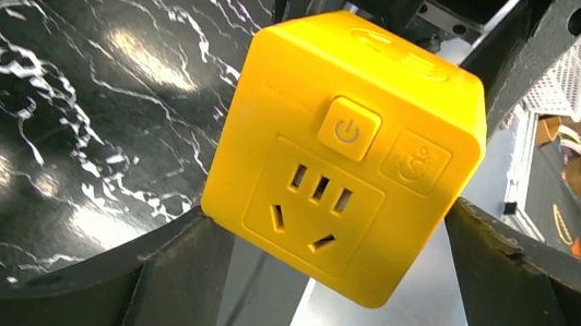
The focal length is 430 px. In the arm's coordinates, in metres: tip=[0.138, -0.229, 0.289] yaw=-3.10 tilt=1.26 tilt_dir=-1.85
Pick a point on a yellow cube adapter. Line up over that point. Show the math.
Yellow cube adapter: at (354, 134)
Where the gripper would land: (98, 232)
Offset right in the image ~ -0.039 m, after correcting for the viewing angle (in raw pixels, the point is right of the landing spot)
Offset up in the image ~ 0.008 m
Image right, in the arm's axes = (cos(yaw), sin(yaw)) = (cos(-3.10), sin(-3.10)) = (-0.999, -0.042)
Image up, in the arm's axes = (-sin(yaw), cos(yaw)) = (0.042, -0.999)
Move = offset right * image right + offset up * image up = -0.039 * (-0.999, -0.042) + 0.008 * (0.042, -0.999) = (0.039, -0.006) m
Target = tip + move = (0.138, -0.229) + (0.039, -0.006) = (0.177, -0.235) m
Length of the move = sqrt(0.039**2 + (-0.006)**2) = 0.039 m
Lined up already (within 0.02 m)? 0.039 >= 0.02, so no
